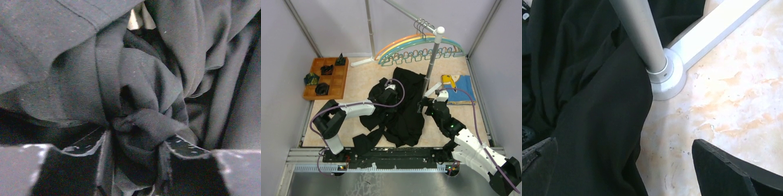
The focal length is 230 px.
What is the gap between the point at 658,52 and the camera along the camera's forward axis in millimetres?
218

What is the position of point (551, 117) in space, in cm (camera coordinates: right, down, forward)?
(-13.3, 2.6, 28.8)

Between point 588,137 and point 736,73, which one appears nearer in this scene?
point 588,137

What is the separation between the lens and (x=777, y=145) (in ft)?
0.802

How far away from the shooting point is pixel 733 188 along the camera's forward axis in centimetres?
9.7

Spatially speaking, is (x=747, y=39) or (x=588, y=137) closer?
(x=588, y=137)

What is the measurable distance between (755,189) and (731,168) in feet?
0.058

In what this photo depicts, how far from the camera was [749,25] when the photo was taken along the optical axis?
293mm

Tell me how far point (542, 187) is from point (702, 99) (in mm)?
201

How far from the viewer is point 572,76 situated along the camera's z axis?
306mm

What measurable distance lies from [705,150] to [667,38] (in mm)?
188

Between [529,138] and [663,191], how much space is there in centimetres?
16.9

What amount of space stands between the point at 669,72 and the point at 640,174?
4.79 inches

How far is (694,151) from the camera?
0.504ft

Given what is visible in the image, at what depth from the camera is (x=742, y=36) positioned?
0.290 metres

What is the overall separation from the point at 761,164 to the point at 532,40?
12.96 inches

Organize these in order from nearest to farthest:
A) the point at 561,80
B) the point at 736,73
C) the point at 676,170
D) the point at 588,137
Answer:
the point at 588,137 < the point at 676,170 < the point at 736,73 < the point at 561,80

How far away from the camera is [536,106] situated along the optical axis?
0.981 feet

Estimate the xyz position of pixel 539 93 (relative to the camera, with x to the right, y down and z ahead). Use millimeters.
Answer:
(-155, -7, 301)

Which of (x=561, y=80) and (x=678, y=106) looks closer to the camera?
(x=678, y=106)

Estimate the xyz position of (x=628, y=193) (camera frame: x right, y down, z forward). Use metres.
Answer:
(-0.024, 0.096, 0.222)

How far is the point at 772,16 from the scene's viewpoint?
290 mm

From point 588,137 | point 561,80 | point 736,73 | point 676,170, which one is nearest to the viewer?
point 588,137
